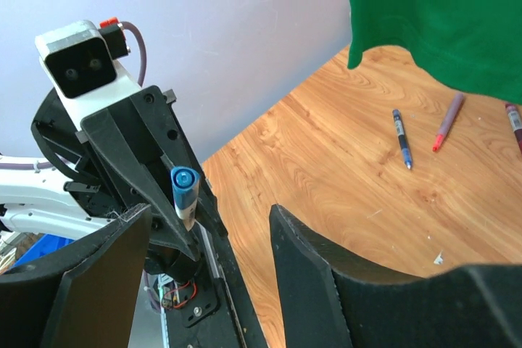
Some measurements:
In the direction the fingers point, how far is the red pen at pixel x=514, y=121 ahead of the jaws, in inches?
About 8.1 in along the axis.

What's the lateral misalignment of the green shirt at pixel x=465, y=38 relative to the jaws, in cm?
17.0 cm right, approximately.

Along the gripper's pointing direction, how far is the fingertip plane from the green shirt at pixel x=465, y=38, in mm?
About 123 mm along the axis.

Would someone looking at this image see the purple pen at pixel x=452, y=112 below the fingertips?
No.

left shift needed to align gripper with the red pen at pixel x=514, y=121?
no

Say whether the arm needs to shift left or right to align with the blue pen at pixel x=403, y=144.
Easy: right.

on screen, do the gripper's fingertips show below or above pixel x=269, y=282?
The gripper's fingertips appear above pixel x=269, y=282 in the camera image.

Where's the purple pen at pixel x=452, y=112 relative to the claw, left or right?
I'd say right.

